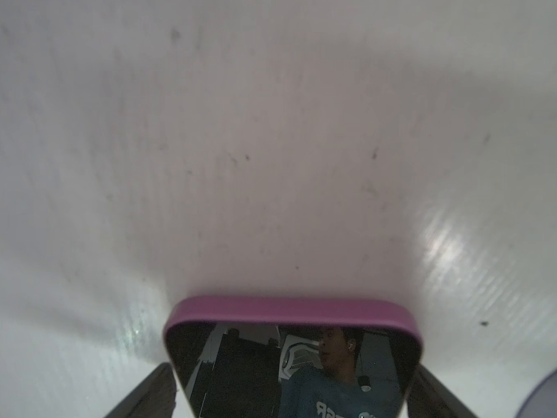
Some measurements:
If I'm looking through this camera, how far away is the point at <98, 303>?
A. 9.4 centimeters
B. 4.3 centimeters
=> A.
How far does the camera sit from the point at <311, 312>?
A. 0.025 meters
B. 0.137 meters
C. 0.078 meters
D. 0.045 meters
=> C.
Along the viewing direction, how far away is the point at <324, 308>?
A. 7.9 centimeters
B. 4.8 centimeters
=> A.
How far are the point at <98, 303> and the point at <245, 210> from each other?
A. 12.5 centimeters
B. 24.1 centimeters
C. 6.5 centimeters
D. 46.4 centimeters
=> C.
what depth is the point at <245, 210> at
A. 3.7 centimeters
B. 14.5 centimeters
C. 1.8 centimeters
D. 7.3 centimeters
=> D.
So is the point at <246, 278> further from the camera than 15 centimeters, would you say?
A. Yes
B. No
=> B.
